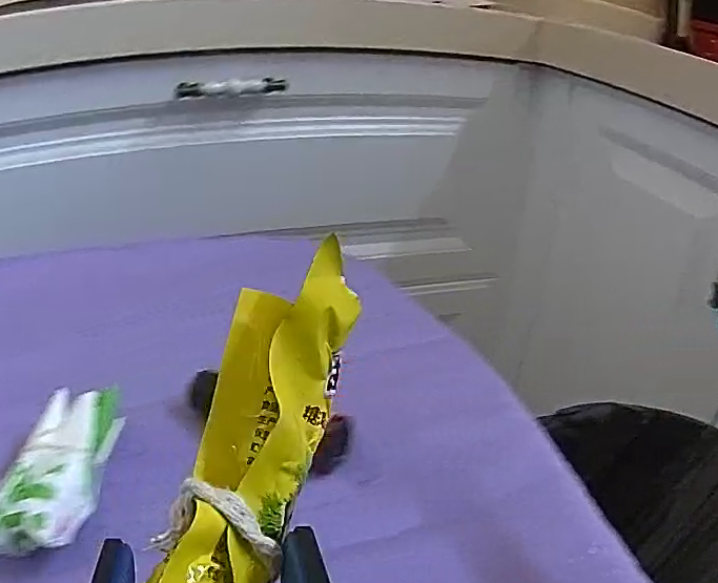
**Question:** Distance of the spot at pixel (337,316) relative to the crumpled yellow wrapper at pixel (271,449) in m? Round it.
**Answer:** 0.03 m

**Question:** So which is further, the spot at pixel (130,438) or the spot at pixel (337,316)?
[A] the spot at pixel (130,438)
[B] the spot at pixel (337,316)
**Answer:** A

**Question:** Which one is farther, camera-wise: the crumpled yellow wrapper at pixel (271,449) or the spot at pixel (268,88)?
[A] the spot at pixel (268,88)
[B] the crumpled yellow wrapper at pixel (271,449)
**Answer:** A

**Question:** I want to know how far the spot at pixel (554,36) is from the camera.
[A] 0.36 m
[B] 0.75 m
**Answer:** B

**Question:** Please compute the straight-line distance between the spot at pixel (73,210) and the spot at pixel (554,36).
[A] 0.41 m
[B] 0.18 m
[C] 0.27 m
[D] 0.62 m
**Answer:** D

